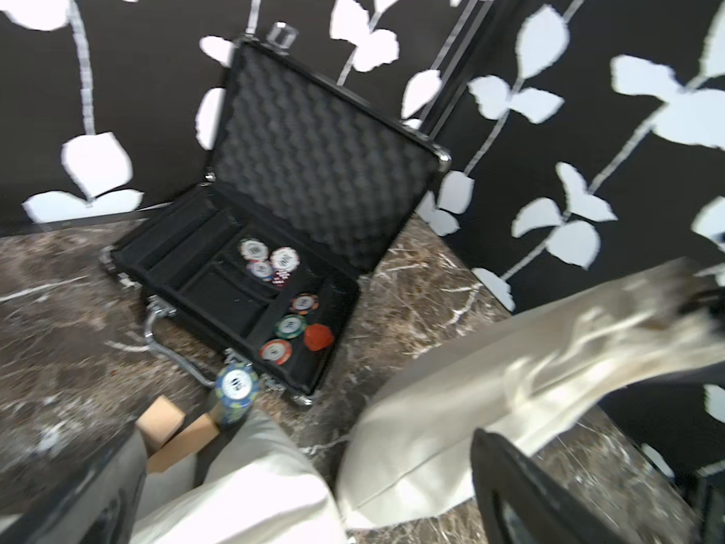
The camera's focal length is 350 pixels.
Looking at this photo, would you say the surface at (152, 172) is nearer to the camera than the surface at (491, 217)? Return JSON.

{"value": true}

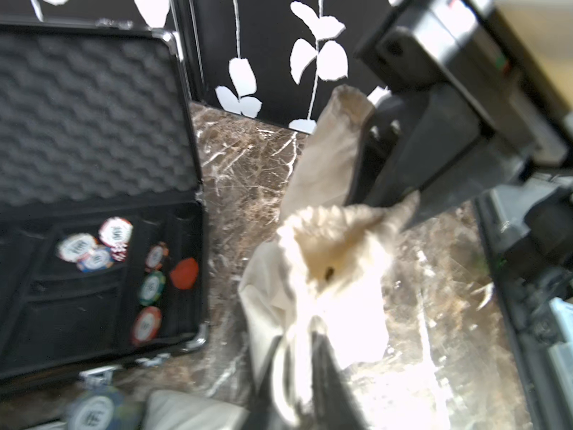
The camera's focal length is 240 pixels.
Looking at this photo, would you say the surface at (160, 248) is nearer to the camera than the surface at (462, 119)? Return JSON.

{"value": false}

